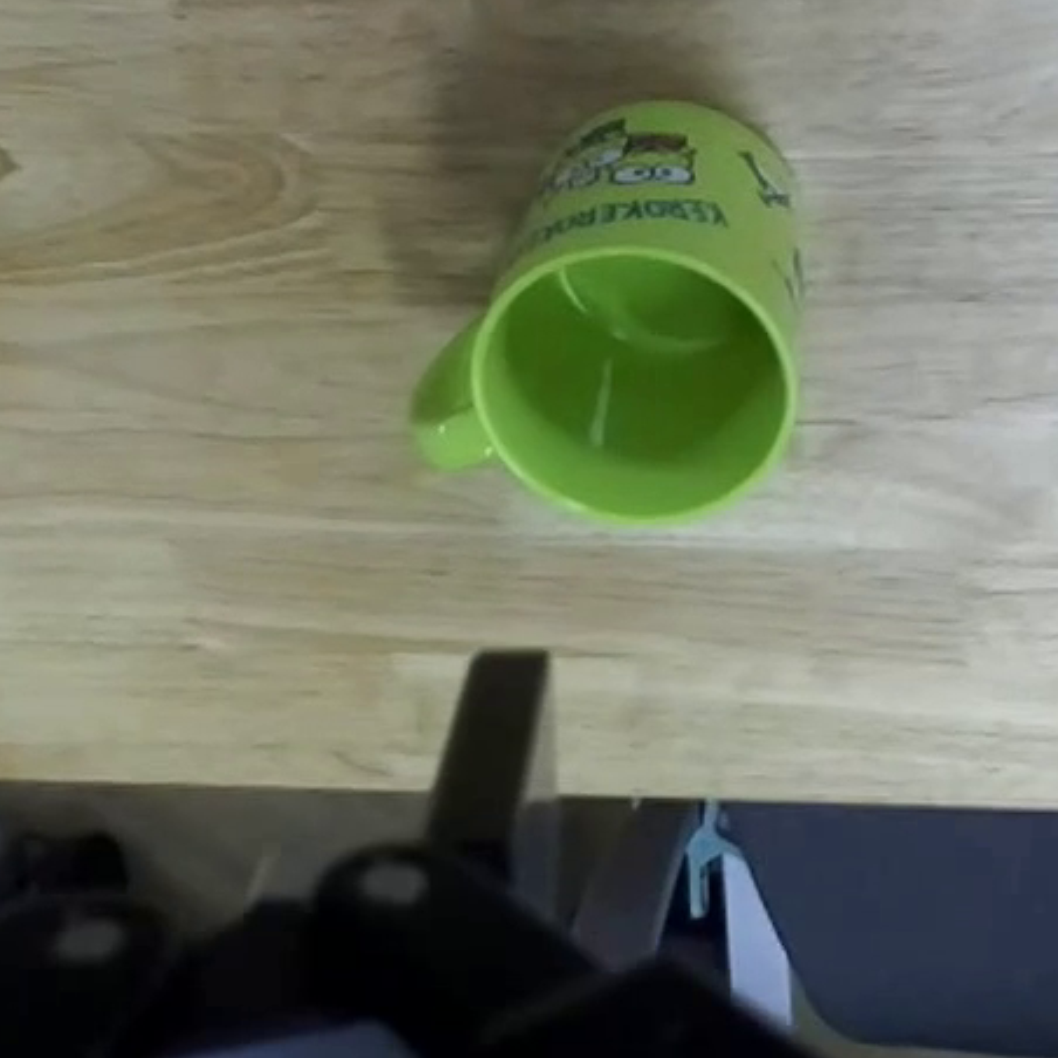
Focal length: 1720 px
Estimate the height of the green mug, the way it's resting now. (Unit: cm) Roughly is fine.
10 cm
